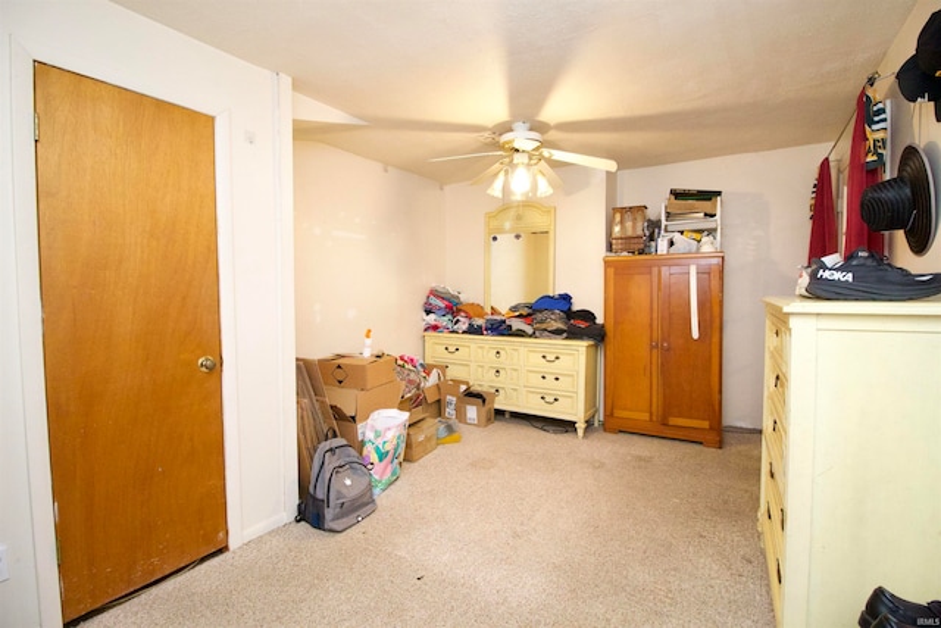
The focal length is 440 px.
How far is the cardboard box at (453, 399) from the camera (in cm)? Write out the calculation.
Opposite edges: (454, 380), (454, 420)
Actual span ≈ 38.2 cm
Apparent span = 420 - 380 = 40 px
Distance from the camera = focal length × actual span / apparent span = 440 × 38.2 / 40 = 420.2 cm
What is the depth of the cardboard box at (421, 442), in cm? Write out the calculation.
Opposite edges: (421, 419), (421, 459)
Actual span ≈ 30.4 cm
Apparent span = 459 - 419 = 40 px
Distance from the camera = focal length × actual span / apparent span = 440 × 30.4 / 40 = 334.4 cm
